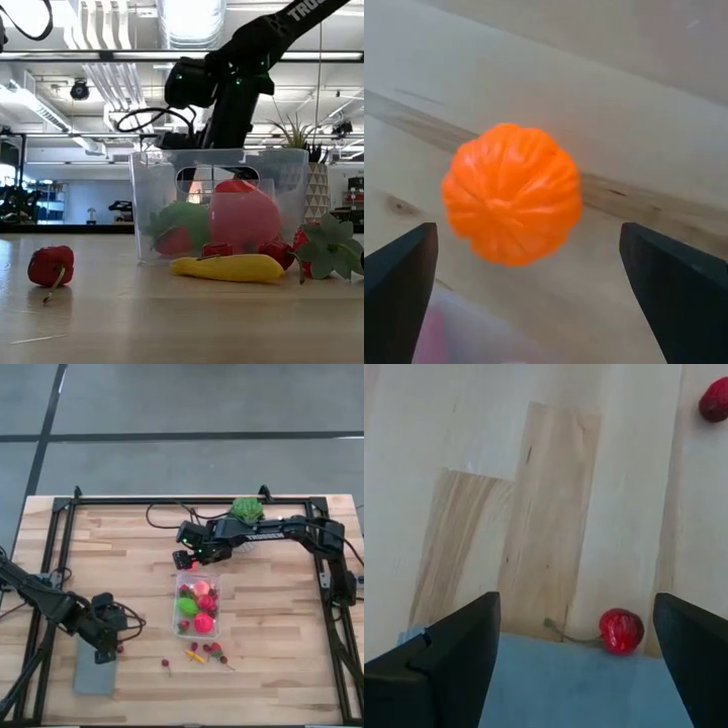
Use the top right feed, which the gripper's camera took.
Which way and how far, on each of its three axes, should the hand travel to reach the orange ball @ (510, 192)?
The move is 0.9 cm left, 1.2 cm up and 0.8 cm forward.
